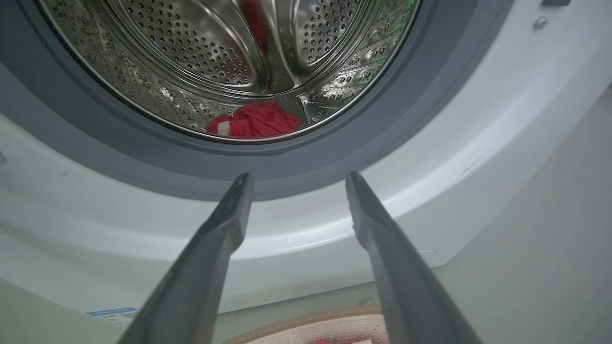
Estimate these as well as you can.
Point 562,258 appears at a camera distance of 481 mm.
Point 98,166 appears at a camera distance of 187 mm.
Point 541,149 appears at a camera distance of 239 mm.
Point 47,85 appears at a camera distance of 151 mm.
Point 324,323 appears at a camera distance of 325 mm.
